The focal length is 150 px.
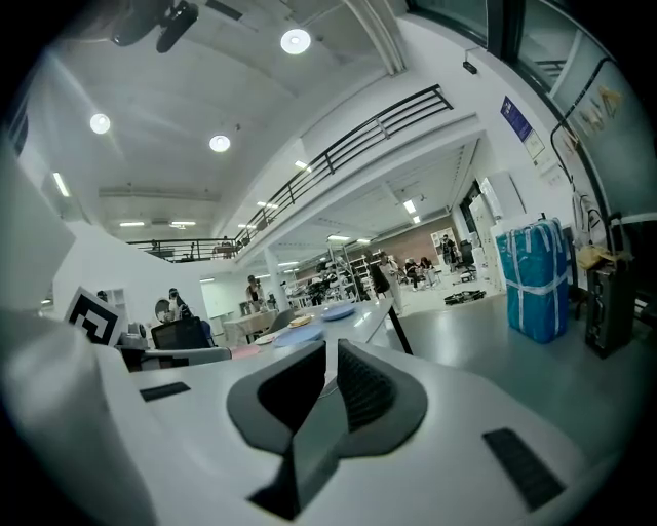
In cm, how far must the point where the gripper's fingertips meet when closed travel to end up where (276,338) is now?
71.4

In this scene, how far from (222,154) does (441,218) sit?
7.727m

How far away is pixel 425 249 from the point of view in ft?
16.879

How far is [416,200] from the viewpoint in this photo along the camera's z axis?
366.5 centimetres

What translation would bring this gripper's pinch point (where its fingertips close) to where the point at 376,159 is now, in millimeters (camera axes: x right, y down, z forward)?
(760, -1778, 2095)

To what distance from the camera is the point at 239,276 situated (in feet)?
20.281

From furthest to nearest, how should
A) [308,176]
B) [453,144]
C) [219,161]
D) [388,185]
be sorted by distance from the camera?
[219,161], [308,176], [388,185], [453,144]

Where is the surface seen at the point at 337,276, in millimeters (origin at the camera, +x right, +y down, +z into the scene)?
(145, 235, 3138)

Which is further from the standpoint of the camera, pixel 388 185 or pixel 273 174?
pixel 273 174

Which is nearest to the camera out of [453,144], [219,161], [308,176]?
[453,144]

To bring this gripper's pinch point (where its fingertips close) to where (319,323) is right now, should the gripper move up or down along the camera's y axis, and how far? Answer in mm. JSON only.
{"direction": "down", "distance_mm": 296}

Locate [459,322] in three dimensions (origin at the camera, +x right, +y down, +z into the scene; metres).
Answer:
(1.887, 0.828, 1.811)

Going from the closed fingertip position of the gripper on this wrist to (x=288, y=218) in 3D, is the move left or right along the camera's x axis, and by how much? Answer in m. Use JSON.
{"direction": "left", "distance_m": 0.957}

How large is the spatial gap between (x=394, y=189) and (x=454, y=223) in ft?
9.875

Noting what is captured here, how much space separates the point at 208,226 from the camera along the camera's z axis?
290.00 inches

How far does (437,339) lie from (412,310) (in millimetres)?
1519

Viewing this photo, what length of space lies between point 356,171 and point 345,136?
1.019m

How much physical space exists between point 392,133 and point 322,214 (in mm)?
2071

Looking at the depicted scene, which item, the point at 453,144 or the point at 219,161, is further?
the point at 219,161

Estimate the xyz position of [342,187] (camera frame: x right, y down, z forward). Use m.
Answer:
(0.224, -1.423, 2.661)

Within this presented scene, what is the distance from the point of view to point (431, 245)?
499.3cm

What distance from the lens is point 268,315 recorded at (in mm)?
2196

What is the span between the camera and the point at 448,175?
3.074 m

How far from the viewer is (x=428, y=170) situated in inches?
110.40

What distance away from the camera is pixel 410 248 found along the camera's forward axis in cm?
544.6

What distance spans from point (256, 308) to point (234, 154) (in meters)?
4.876

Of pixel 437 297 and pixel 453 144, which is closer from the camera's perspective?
pixel 453 144
